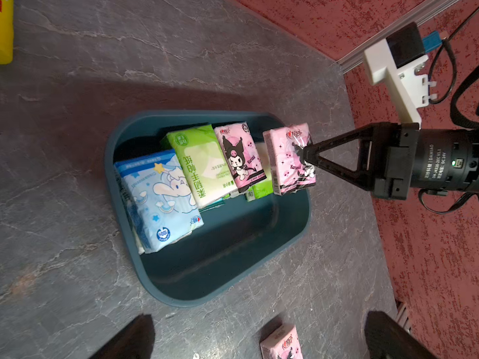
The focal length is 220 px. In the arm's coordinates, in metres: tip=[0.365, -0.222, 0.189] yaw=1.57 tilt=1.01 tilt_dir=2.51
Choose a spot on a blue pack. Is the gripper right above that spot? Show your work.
Blue pack: at (164, 214)
Spot straight below the gripper: (164, 299)
Offset right in the image ≈ -0.005 m
Offset up in the image ≈ 0.062 m
Image right, in the arm's axes = (cos(yaw), sin(yaw)) = (cos(1.57), sin(1.57)) = (0.001, 1.000)
Image up, in the arm's axes = (-sin(yaw), cos(yaw)) = (-1.000, 0.001)
Move = offset right × image right + offset up × image up = -0.005 × (0.001, 1.000) + 0.062 × (-1.000, 0.001) = (-0.062, -0.005) m
Goal = tip + move = (0.365, -0.222) + (-0.062, -0.005) = (0.303, -0.227) m
Length of the move = √((-0.062)² + (-0.005)²) = 0.062 m
Lined up (within 0.02 m)? 0.062 ≥ 0.02, so no
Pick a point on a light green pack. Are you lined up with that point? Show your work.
Light green pack: at (195, 144)
Spot straight below the gripper: (164, 299)
Offset right in the image ≈ 0.018 m
Offset up in the image ≈ 0.133 m
Image right, in the arm's axes = (cos(yaw), sin(yaw)) = (cos(1.57), sin(1.57)) = (0.001, 1.000)
Image up, in the arm's axes = (-sin(yaw), cos(yaw)) = (-1.000, 0.001)
Move = offset right × image right + offset up × image up = 0.018 × (0.001, 1.000) + 0.133 × (-1.000, 0.001) = (-0.133, 0.018) m
Goal = tip + move = (0.365, -0.222) + (-0.133, 0.018) = (0.232, -0.204) m
Length of the move = √((-0.133)² + 0.018²) = 0.134 m
Lined up (within 0.02 m)? 0.134 ≥ 0.02, so no
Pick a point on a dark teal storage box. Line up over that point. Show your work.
Dark teal storage box: at (184, 274)
Spot straight below the gripper: (164, 299)
Offset right in the image ≈ 0.043 m
Offset up in the image ≈ 0.016 m
Image right, in the arm's axes = (cos(yaw), sin(yaw)) = (cos(1.57), sin(1.57)) = (0.001, 1.000)
Image up, in the arm's axes = (-sin(yaw), cos(yaw)) = (-1.000, 0.001)
Move = offset right × image right + offset up × image up = 0.043 × (0.001, 1.000) + 0.016 × (-1.000, 0.001) = (-0.016, 0.043) m
Goal = tip + move = (0.365, -0.222) + (-0.016, 0.043) = (0.349, -0.179) m
Length of the move = √((-0.016)² + 0.043²) = 0.046 m
Lined up before the move (within 0.02 m)? 0.046 ≥ 0.02, so no
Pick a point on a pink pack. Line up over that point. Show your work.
Pink pack: at (233, 134)
Spot straight below the gripper: (164, 299)
Offset right in the image ≈ 0.062 m
Offset up in the image ≈ 0.160 m
Image right, in the arm's axes = (cos(yaw), sin(yaw)) = (cos(1.57), sin(1.57)) = (0.001, 1.000)
Image up, in the arm's axes = (-sin(yaw), cos(yaw)) = (-1.000, 0.001)
Move = offset right × image right + offset up × image up = 0.062 × (0.001, 1.000) + 0.160 × (-1.000, 0.001) = (-0.160, 0.062) m
Goal = tip + move = (0.365, -0.222) + (-0.160, 0.062) = (0.205, -0.160) m
Length of the move = √((-0.160)² + 0.062²) = 0.172 m
Lined up before the move (within 0.02 m)? 0.172 ≥ 0.02, so no
